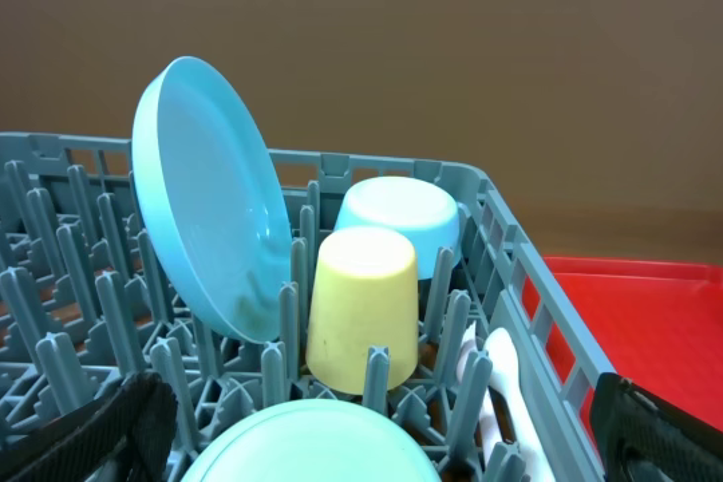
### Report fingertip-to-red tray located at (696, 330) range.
Around 417 millimeters, I'd say.

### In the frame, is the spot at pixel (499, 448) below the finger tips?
Yes.

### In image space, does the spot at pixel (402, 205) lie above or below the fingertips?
The spot at pixel (402, 205) appears above the fingertips in the image.

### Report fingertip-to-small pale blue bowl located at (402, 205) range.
Around 264 millimeters, I'd say.

